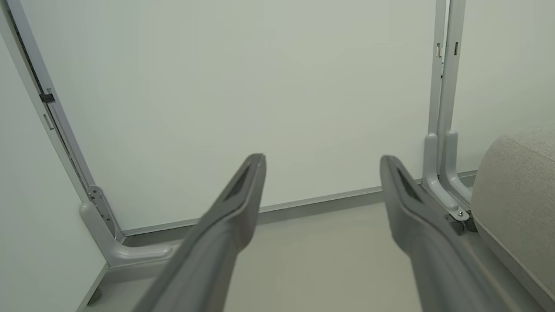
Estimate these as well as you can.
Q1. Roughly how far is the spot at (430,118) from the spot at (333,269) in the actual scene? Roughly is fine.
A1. around 510 mm

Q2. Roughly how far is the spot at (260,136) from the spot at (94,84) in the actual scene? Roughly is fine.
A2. around 406 mm

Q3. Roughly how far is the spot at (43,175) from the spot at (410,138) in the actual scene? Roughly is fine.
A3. around 892 mm

